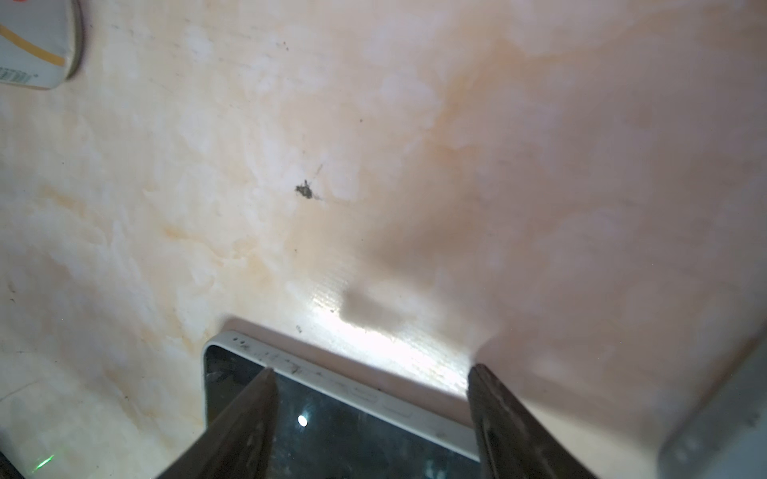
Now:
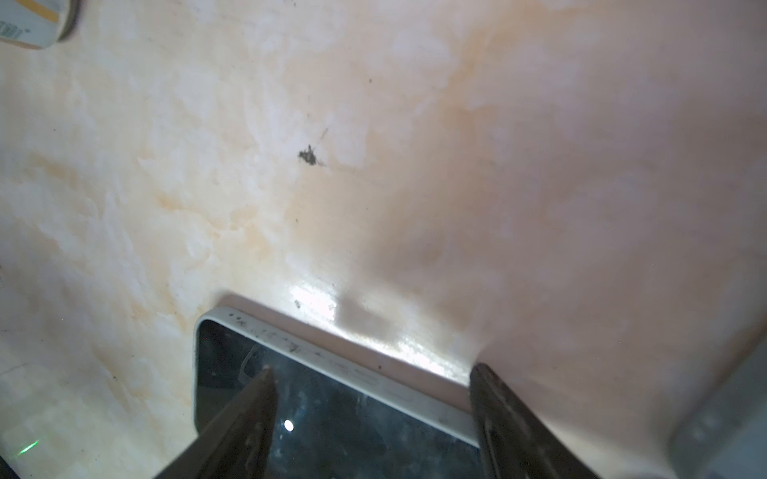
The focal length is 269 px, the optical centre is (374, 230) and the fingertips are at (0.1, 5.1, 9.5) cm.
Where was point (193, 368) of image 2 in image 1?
[202, 390]
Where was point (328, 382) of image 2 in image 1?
[330, 401]
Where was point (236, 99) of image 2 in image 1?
[235, 136]
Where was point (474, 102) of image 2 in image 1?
[460, 142]
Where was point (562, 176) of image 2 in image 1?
[544, 210]
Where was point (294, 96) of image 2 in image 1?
[289, 134]
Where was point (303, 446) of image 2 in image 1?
[310, 463]
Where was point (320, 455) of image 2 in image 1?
[326, 471]
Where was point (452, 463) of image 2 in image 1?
[451, 476]
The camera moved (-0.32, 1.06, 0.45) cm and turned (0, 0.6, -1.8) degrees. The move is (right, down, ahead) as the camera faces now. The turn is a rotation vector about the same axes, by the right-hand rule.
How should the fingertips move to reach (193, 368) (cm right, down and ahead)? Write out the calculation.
In image 1: (202, 390)
Lens distortion: small, but non-square pixels can throw off triangulation
Depth by eye ≈ 13.3 cm
Right of the camera ≈ -8.9 cm
Down from the camera ≈ 6.4 cm
Offset = (right, down, depth) - fingertips = (-8.9, 6.4, 13.3) - (0.1, 5.1, 9.5) = (-9.0, 1.3, 3.8) cm
Between the fingers? no
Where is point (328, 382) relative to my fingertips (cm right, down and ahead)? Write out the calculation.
In image 1: (330, 401)
Lens distortion: small, but non-square pixels can throw off triangulation
Depth by eye ≈ 10.6 cm
Right of the camera ≈ -1.8 cm
Down from the camera ≈ 5.6 cm
Offset = (right, down, depth) - fingertips = (-1.8, 5.6, 10.6) - (0.1, 5.1, 9.5) = (-1.9, 0.5, 1.1) cm
Between the fingers? maybe
